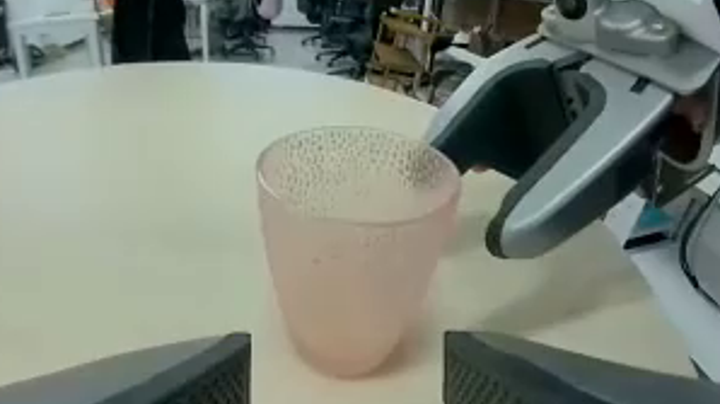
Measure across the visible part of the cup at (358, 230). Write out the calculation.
Physical span ~ 12.0 cm
Opposite edges: (358, 127), (358, 376)
Span in the image = 376 - 127 = 249 px
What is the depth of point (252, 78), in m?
0.645
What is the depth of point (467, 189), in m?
0.340
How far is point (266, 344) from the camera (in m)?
0.177
